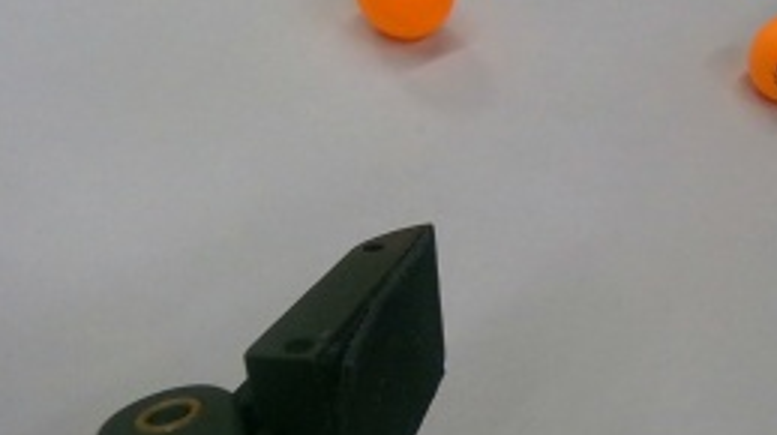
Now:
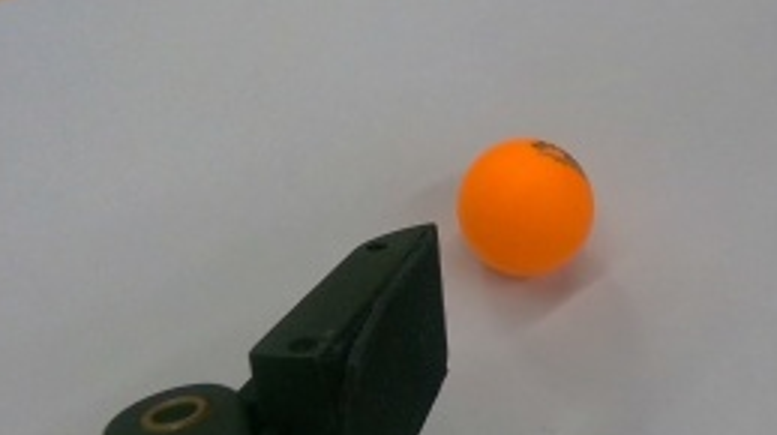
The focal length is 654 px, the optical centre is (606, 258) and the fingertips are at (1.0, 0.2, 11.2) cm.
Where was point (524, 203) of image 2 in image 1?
out of view
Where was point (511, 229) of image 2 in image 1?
[395, 0]
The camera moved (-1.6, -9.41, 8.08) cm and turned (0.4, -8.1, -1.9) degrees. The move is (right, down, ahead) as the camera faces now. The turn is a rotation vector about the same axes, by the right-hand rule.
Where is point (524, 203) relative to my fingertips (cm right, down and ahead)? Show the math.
Match in image 1: out of view, so can't triangulate
Depth ≈ 17.9 cm
Right of the camera = (x − centre x) × depth / focal length = (524 − 606) × 17.9 / 654 = -2.2 cm
Down from the camera = (y − centre y) × depth / focal length = (203 − 258) × 17.9 / 654 = -1.5 cm
Offset = (right, down, depth) − fingertips = (-2.2, -1.5, 17.9) − (1.0, 0.2, 11.2) = (-3.2, -1.7, 6.7) cm
Between the fingers? no
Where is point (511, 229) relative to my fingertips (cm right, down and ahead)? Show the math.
Match in image 1: (395, 0)
Lens distortion: small
Corrected for the turn = (395, 0) rotated by (-0.4, 8.1, 1.9) degrees = (502, 9)
Disparity in y = 9 − 229 = -220 px
Pixels from centre = 9 − 258 = -249 px
Depth = (focal length × move down − pixels from centre × move ahead) / disparity = (654 × (-9.41) − (-249) × 8.08) / (-220) = (-6154.14 − (-2011.92)) / (-220) = -4142.22 / (-220) = 18.8 cm
Right of the camera = (x − centre x) × depth / focal length = (511 − 606) × 18.8 / 654 = -2.7 cm
Down from the camera = (y − centre y) × depth / focal length = (229 − 258) × 18.8 / 654 = -0.8 cm
Offset = (right, down, depth) − fingertips = (-2.7, -0.8, 18.8) − (1.0, 0.2, 11.2) = (-3.7, -1.0, 7.6) cm
Between the fingers? no
